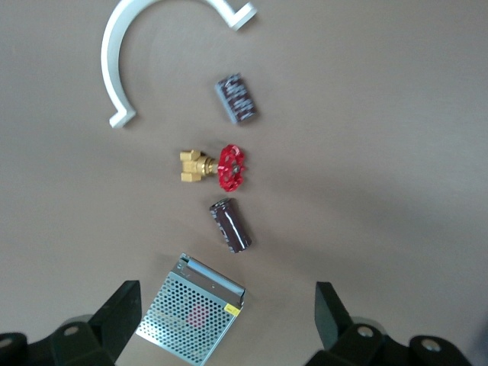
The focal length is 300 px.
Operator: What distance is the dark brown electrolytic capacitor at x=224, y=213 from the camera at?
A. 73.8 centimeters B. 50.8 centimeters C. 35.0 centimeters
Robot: C
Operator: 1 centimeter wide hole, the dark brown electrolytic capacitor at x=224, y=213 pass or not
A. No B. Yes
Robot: A
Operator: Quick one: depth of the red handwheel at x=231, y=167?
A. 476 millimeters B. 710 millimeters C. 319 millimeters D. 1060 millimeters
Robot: C
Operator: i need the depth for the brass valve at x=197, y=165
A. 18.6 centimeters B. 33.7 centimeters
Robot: B
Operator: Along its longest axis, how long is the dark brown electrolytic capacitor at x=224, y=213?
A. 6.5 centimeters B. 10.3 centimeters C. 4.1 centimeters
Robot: A
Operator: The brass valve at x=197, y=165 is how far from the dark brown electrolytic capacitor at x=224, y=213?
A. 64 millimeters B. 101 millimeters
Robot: A
